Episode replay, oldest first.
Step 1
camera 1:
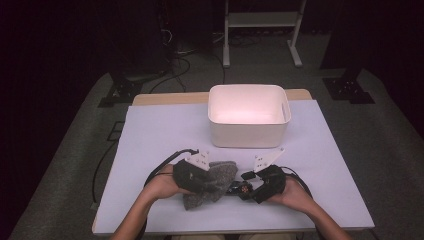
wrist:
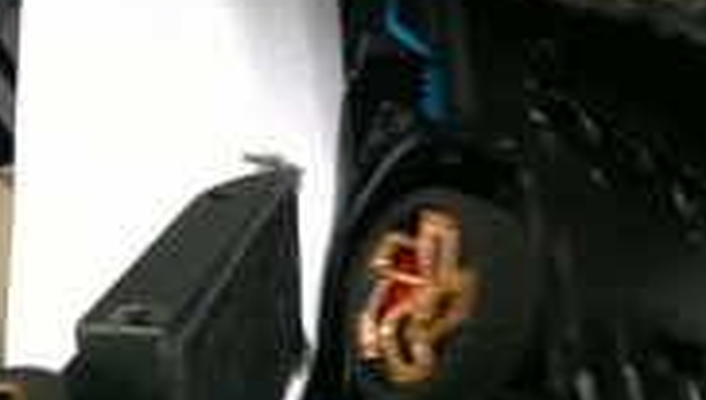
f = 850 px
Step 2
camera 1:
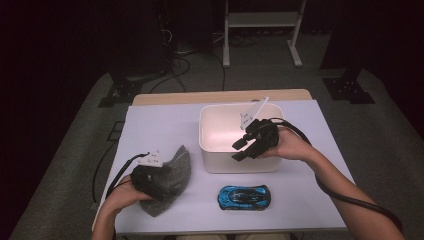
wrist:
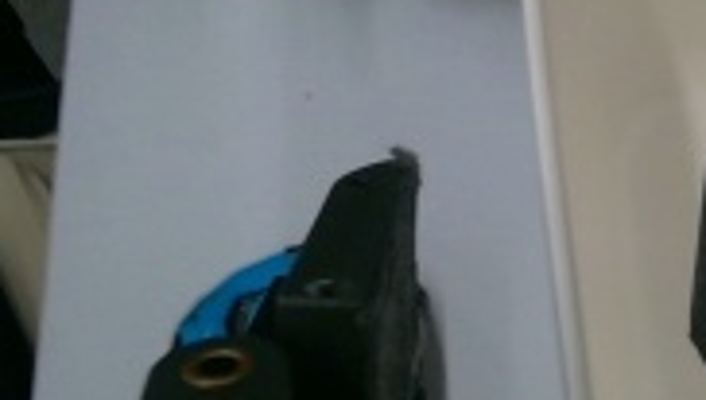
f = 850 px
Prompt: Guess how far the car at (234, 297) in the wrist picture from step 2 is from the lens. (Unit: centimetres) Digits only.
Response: 24.5

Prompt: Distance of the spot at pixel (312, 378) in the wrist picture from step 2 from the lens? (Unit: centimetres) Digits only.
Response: 7.5

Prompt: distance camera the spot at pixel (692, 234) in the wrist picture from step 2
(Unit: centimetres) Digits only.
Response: 23.6

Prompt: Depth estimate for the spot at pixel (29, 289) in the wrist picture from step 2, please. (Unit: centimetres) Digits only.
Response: 39.6

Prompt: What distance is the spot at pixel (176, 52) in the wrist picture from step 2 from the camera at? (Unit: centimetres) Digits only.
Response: 30.4

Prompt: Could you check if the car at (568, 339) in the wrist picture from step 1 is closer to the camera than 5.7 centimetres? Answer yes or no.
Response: no

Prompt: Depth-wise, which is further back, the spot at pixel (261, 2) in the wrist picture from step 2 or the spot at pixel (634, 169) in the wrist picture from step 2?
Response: spot at pixel (261, 2) in the wrist picture from step 2

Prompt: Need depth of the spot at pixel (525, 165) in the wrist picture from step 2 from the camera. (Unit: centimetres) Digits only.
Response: 25.7

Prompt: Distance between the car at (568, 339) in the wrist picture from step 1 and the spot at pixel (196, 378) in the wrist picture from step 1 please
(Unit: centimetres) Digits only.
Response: 4.2

